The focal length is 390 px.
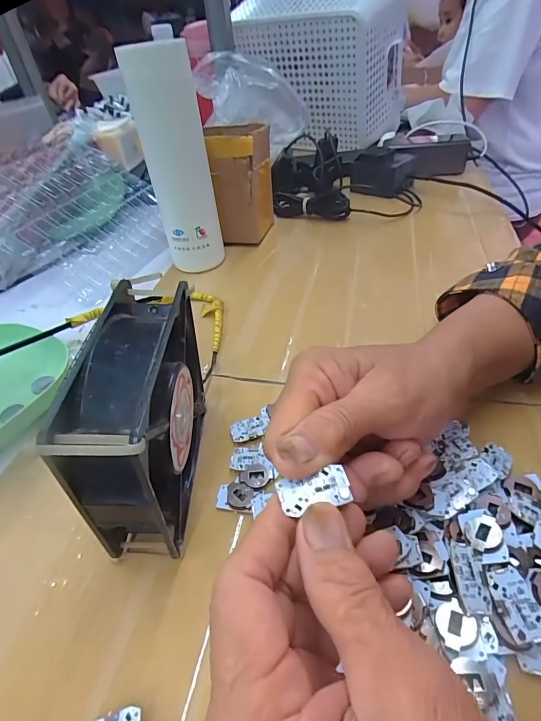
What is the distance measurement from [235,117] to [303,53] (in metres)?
0.243

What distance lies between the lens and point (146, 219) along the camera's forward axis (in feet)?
1.763

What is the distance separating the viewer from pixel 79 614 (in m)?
0.211

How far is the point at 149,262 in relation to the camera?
499mm

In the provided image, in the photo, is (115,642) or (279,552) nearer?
(279,552)

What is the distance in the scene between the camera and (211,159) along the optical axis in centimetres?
43.1

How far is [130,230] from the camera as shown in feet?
1.695

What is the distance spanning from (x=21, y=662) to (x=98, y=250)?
40.9 centimetres

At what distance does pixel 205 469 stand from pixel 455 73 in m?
0.881

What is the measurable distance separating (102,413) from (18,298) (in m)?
0.359

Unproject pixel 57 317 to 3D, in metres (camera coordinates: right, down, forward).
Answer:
(-0.240, -0.049, 0.436)

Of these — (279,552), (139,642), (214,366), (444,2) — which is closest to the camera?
(279,552)

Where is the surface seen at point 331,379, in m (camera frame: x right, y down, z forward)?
(0.030, 0.009, 0.191)

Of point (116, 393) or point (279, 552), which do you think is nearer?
point (279, 552)

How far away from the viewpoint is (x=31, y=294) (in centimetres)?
44.2

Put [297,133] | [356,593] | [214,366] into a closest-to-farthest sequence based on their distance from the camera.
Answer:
[356,593] < [214,366] < [297,133]

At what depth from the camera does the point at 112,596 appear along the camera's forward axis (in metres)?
0.215

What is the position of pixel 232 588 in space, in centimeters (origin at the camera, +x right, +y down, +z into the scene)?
(-1.2, 7.3, 12.3)

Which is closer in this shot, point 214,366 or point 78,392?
point 78,392

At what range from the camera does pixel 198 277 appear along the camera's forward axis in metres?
0.456

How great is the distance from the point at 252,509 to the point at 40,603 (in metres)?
0.128

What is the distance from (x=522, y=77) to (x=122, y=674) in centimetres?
103.5

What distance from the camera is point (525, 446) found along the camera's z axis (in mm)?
262
